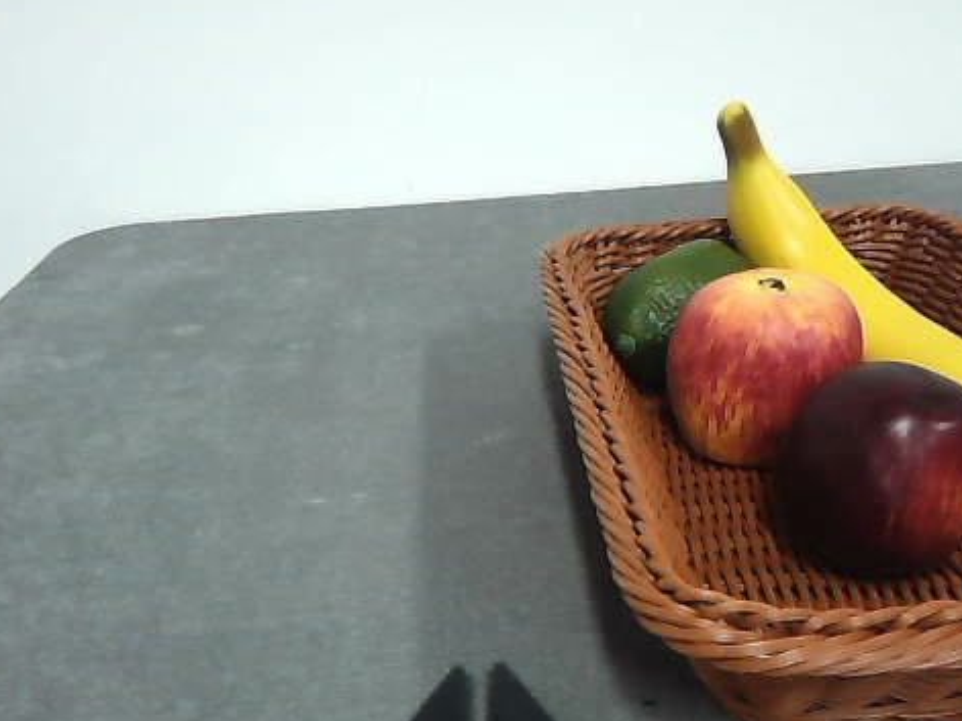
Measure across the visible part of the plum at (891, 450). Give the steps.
True span ~ 6.6 cm
Edges: (839, 570), (927, 370)
Span in pixels = sqrt((927 - 839)**2 + (570 - 370)**2) = 219 px
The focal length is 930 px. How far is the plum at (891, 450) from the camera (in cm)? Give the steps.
Depth = focal length * true span / span in pixels = 930 * 6.6 / 219 = 28.0 cm
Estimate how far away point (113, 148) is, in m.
0.67
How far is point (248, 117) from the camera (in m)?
0.67
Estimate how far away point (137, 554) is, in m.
0.35
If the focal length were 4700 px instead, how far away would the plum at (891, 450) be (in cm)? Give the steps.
Depth = focal length * true span / span in pixels = 4700 * 6.6 / 219 = 141.6 cm
